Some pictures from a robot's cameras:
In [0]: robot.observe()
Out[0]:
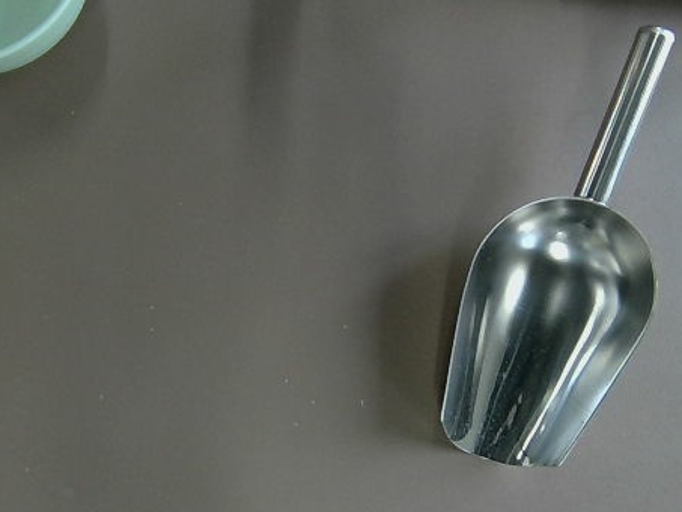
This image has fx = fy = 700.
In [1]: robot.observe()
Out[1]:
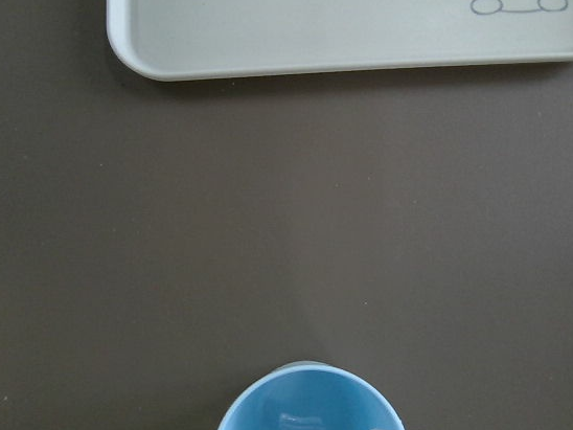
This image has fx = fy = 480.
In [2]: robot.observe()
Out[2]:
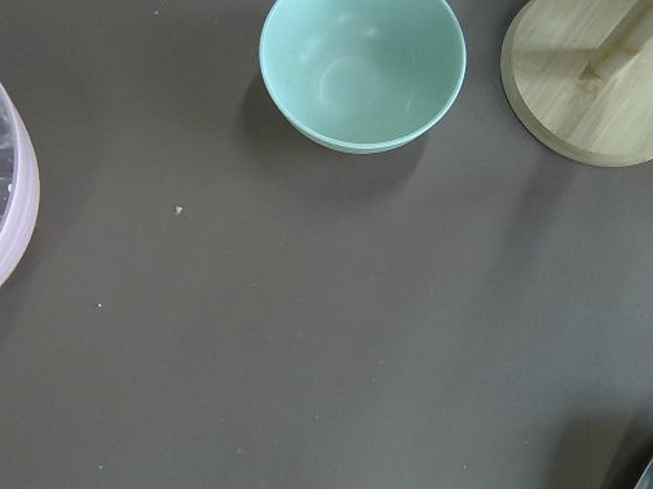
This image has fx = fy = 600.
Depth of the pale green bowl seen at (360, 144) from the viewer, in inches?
14.5 inches
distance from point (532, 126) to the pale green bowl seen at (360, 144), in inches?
5.6 inches
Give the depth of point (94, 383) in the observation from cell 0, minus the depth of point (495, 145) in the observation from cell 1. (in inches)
3.6 inches
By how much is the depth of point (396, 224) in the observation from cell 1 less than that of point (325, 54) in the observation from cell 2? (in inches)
6.0 inches
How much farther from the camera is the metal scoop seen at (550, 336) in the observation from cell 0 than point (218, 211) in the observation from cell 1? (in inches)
3.5 inches
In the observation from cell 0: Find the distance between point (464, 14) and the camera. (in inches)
16.1 inches
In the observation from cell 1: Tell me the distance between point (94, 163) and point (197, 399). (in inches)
5.7 inches
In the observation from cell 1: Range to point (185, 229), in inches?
10.9 inches
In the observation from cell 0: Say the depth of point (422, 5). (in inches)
16.1 inches
